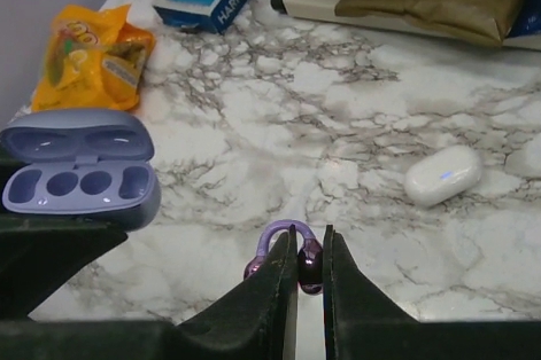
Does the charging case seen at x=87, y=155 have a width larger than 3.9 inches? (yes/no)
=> No.
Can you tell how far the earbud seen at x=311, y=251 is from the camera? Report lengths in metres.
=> It's about 0.145 metres away.
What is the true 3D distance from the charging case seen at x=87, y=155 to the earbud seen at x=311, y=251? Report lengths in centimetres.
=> Looks like 11.9 centimetres.
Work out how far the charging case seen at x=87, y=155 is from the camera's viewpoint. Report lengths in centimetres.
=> Close to 19.7 centimetres.
